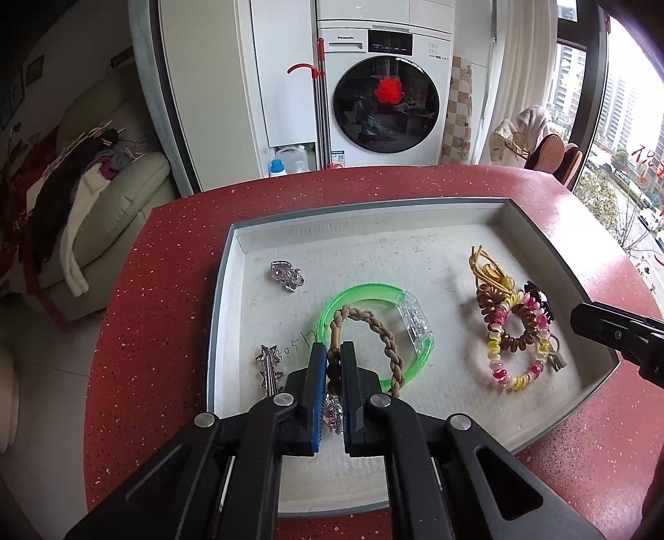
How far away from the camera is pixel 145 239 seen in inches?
10.45

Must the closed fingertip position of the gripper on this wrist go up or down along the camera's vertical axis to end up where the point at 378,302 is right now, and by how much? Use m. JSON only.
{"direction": "up", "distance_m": 0.021}

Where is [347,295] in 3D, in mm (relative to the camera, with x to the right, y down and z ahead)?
(9, 8, 175)

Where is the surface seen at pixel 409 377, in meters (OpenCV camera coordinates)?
(0.045, 0.057, 0.143)

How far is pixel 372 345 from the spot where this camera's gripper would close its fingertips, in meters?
0.04

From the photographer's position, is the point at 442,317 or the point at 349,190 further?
the point at 349,190

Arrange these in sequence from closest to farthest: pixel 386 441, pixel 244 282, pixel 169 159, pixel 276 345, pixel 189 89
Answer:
1. pixel 386 441
2. pixel 276 345
3. pixel 244 282
4. pixel 189 89
5. pixel 169 159

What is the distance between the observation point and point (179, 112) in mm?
610

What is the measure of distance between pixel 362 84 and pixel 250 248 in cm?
104.2

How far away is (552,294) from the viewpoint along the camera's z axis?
0.18m

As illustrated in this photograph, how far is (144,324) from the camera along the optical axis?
0.613 ft

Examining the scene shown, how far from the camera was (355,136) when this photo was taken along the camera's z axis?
40.89 inches

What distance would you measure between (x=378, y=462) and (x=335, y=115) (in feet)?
3.87

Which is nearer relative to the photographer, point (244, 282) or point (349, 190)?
point (244, 282)

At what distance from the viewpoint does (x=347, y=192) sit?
294 mm

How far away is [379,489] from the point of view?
0.11 metres

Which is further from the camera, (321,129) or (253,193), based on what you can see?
(321,129)

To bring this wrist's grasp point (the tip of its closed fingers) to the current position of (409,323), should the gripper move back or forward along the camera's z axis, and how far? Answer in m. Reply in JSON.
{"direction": "forward", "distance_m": 0.033}

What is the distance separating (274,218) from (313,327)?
0.10 meters

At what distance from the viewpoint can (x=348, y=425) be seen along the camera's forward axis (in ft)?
0.22

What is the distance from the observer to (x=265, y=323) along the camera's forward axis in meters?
0.18

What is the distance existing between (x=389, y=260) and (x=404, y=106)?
108.8cm

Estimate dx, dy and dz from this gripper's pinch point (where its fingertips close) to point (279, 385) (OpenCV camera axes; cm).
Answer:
(-3.4, 2.8, 1.6)

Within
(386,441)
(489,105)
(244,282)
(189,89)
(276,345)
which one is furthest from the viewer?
(489,105)

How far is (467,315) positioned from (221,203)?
0.30 meters

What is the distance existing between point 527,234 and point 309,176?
0.28 metres

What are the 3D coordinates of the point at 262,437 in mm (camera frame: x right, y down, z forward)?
(-20, 42, 59)
